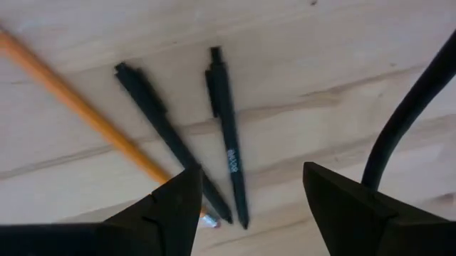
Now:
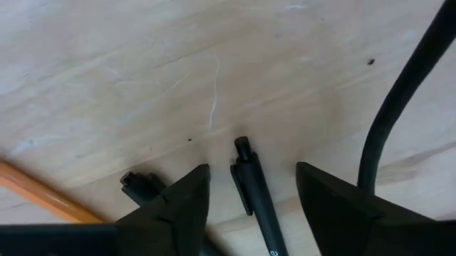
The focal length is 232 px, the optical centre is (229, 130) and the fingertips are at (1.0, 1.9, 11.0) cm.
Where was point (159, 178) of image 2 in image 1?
[144, 73]
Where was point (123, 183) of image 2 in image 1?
[116, 70]
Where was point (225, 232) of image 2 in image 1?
[192, 135]
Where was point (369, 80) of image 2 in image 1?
[312, 17]
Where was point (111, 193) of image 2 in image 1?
[103, 80]
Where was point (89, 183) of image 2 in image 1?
[83, 70]
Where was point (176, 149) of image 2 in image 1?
[161, 50]
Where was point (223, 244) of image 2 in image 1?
[189, 146]
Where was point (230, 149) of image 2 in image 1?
[206, 55]
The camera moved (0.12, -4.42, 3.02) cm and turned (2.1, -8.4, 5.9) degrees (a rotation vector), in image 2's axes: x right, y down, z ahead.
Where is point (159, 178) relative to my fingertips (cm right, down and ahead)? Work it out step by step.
In image 1: (144, 73)
Lens distortion: small
With the camera's turn undone = (144, 73) rotated by (-2.1, 8.4, -5.9) degrees = (177, 91)
Shift in y = 91 - 178 = -87 px
Pixels from centre = 91 - 130 = -39 px
Depth = (focal length * move down - pixels from centre * move ahead) / shift = (232 * (-4.42) - (-39) * 3.02) / (-87) = (-1025.44 - (-117.78)) / (-87) = -907.66 / (-87) = 10.4 cm
Right of the camera = (x - centre x) * depth / focal length = (159 - 229) * 10.4 / 232 = -3.1 cm
Down from the camera = (y - centre y) * depth / focal length = (178 - 130) * 10.4 / 232 = 2.2 cm
From the fingertips = (right, down, depth) - fingertips = (-3.1, 2.2, 10.4) - (1.0, 1.9, 11.0) = (-4.1, 0.3, -0.6) cm
Between the fingers? maybe
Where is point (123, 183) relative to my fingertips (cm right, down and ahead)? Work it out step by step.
In image 1: (116, 70)
Lens distortion: small
With the camera's turn undone = (116, 70) rotated by (-2.1, 8.4, -5.9) degrees = (152, 92)
Shift in y = 92 - 183 = -91 px
Pixels from centre = 92 - 130 = -38 px
Depth = (focal length * move down - pixels from centre * move ahead) / shift = (232 * (-4.42) - (-38) * 3.02) / (-91) = (-1025.44 - (-114.76)) / (-91) = -910.68 / (-91) = 10.0 cm
Right of the camera = (x - centre x) * depth / focal length = (123 - 229) * 10.0 / 232 = -4.6 cm
Down from the camera = (y - centre y) * depth / focal length = (183 - 130) * 10.0 / 232 = 2.3 cm
From the fingertips = (right, down, depth) - fingertips = (-4.6, 2.3, 10.0) - (1.0, 1.9, 11.0) = (-5.6, 0.4, -1.0) cm
Between the fingers? no
